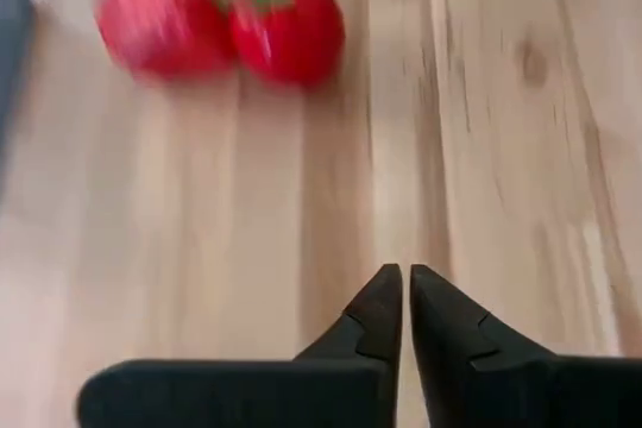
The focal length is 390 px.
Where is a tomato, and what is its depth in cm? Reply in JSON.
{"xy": [288, 31], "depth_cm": 19.7}
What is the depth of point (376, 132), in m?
0.241
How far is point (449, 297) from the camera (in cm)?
8.2
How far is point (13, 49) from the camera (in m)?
0.247
